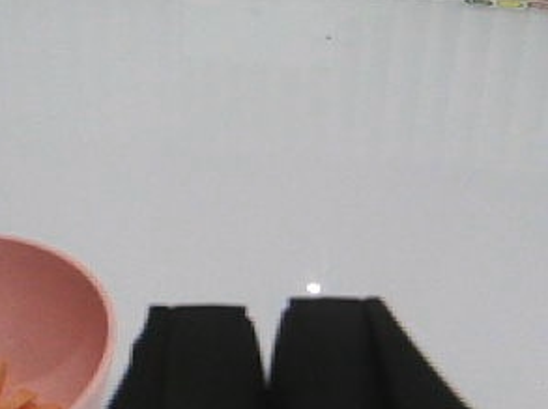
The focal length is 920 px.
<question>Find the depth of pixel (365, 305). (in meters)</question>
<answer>0.119</answer>
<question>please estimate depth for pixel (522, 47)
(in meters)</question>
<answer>0.744</answer>
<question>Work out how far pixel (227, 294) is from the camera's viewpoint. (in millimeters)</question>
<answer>438</answer>
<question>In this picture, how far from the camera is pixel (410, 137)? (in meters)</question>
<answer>0.595</answer>
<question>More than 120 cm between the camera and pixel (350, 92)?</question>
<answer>no</answer>
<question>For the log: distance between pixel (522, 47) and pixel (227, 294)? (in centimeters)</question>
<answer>41.5</answer>
